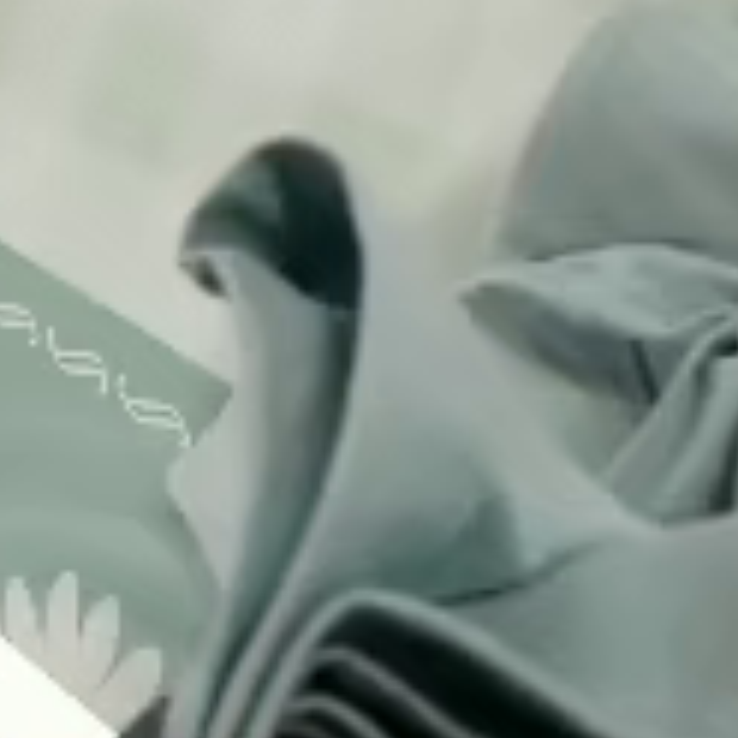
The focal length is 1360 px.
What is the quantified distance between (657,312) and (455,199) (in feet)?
0.211

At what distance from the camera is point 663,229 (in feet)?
1.031

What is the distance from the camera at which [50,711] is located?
41.8 cm

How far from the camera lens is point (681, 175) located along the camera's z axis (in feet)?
1.024

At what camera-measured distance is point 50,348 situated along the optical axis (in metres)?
0.431

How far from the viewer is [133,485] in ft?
1.328

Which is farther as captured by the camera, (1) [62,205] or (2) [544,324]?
(1) [62,205]

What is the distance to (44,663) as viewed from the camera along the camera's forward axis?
422 mm

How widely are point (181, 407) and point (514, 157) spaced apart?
12.2 cm

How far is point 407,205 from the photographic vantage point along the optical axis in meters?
0.356

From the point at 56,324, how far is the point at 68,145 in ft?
0.188

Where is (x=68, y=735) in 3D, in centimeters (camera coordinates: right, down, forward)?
(-9.3, 11.5, 41.3)

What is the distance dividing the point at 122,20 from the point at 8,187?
69 millimetres

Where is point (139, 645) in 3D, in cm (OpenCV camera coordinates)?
(-6.8, 8.3, 39.8)

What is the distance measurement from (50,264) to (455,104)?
152 millimetres

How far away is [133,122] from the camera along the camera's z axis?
417 mm

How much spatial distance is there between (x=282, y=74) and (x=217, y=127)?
26 millimetres

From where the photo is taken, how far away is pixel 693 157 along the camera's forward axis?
0.310m

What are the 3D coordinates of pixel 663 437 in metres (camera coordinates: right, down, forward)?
(0.062, 0.015, 0.300)

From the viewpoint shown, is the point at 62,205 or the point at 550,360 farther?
the point at 62,205
